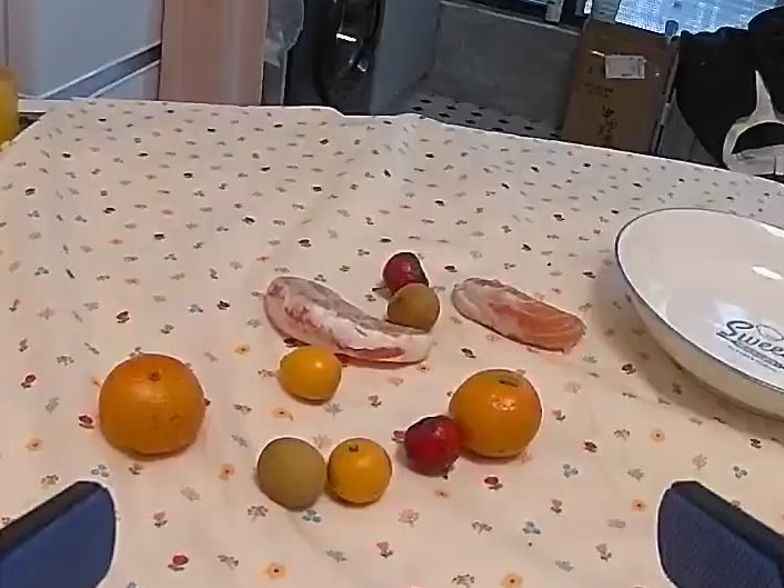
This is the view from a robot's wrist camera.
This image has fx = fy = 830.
Q1. Someone wants to drag the cloth near (118, 229) to the green-brown round fruit near (290, 470). Do they drag it right or left in the picture?
A1. Right

Q2. To get to the small yellow fruit near (309, 375) in this view, which way must the cloth near (118, 229) slide, left or right?
A2. Right

Q3. Which is true of the green-brown round fruit near (290, 470) compared with the cloth near (118, 229): it is farther from the camera, or it is closer to the camera?
A3. Closer

Q4. The green-brown round fruit near (290, 470) doesn't move. Which direction in the frame, up or down, does the cloth near (118, 229) have to travel to reach it?
A4. Down

Q5. To drag the cloth near (118, 229) across to the small yellow fruit near (309, 375), does it go up or down in the image?
A5. Down

Q6. Is the gripper opening of 50 millimetres too narrow to fit around the green-brown round fruit near (290, 470)? Write 1 for yes and 0 for no.
A6. 0

